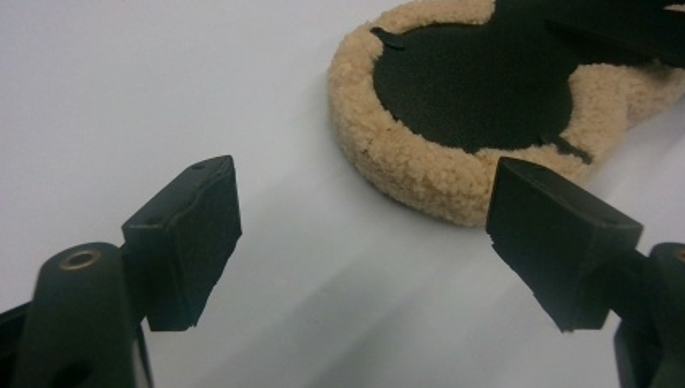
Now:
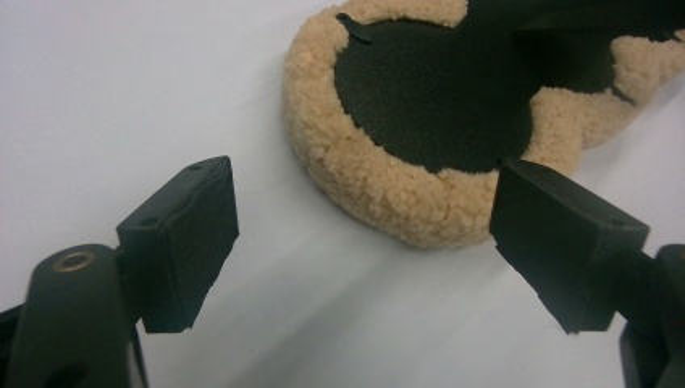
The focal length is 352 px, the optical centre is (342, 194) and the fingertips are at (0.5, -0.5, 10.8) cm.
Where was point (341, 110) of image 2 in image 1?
[381, 107]
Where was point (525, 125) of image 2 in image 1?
[565, 103]
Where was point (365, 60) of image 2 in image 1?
[401, 64]
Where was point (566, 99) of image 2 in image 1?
[606, 73]
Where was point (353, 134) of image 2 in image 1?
[393, 126]
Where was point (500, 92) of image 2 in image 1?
[534, 76]
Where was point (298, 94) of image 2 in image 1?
[341, 98]
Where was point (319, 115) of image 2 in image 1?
[360, 113]
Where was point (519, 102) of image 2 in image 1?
[556, 83]
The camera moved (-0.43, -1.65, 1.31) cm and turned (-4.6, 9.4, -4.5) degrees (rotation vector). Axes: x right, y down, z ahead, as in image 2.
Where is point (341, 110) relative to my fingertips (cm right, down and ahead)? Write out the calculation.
Same point in image 1: (381, 107)
Lens distortion: small
Corrected for the turn = (381, 107) rotated by (4.6, -9.4, 4.5) degrees = (331, 78)
Parallax in y = 78 − 110 = -32 px
Pixels from centre = 78 − 194 = -116 px
Depth = (focal length × move down − pixels from centre × move ahead) ÷ parallax = (352 × (-1.65) − (-116) × 1.31) ÷ (-32) = (-580.8 − (-151.96)) ÷ (-32) = -428.84 ÷ (-32) = 13.4 cm
Right of the camera = (x − centre x) × depth ÷ focal length = (341 − 342) × 13.4 ÷ 352 = 0.0 cm
Down from the camera = (y − centre y) × depth ÷ focal length = (110 − 194) × 13.4 ÷ 352 = -3.2 cm
From the fingertips = (right, down, depth) − fingertips = (0.0, -3.2, 13.4) − (0.5, -0.5, 10.8) = (-0.5, -2.7, 2.6) cm
Between the fingers? no
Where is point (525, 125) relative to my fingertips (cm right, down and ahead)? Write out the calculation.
Same point in image 1: (565, 103)
Lens distortion: small
Corrected for the turn = (565, 103) rotated by (4.6, -9.4, 4.5) degrees = (502, 96)
Parallax in y = 96 − 125 = -29 px
Pixels from centre = 96 − 194 = -98 px
Depth = (focal length × move down − pixels from centre × move ahead) ÷ parallax = (352 × (-1.65) − (-98) × 1.31) ÷ (-29) = (-580.8 − (-128.38)) ÷ (-29) = -452.42 ÷ (-29) = 15.6 cm
Right of the camera = (x − centre x) × depth ÷ focal length = (525 − 342) × 15.6 ÷ 352 = 8.1 cm
Down from the camera = (y − centre y) × depth ÷ focal length = (125 − 194) × 15.6 ÷ 352 = -3.1 cm
From the fingertips = (right, down, depth) − fingertips = (8.1, -3.1, 15.6) − (0.5, -0.5, 10.8) = (7.6, -2.6, 4.8) cm
Between the fingers? no
